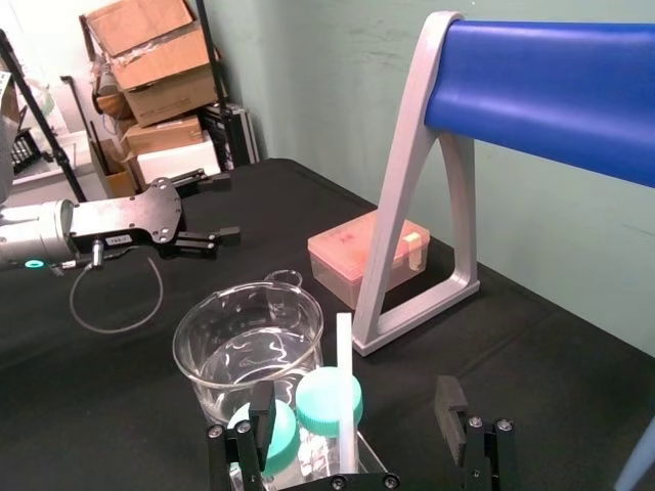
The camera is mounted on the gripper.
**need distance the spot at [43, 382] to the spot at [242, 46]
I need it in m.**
1.432 meters

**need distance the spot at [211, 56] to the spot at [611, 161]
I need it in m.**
1.051 meters

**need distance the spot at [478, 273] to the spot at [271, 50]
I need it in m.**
1.149 meters

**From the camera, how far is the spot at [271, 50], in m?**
1.314 meters

